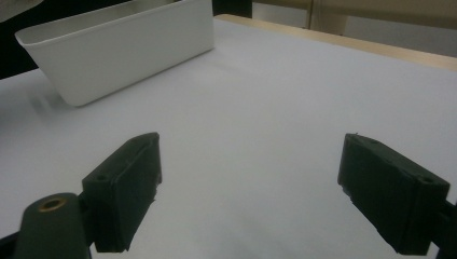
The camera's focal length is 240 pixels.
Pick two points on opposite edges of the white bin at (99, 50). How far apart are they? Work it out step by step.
True size ~ 25.7 cm
Opposite edges: (42, 69), (212, 26)
Apparent size = sqrt((212 - 42)**2 + (69 - 26)**2) = 175 px
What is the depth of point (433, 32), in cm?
189.0
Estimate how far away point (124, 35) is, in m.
0.323
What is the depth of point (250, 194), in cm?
20.1
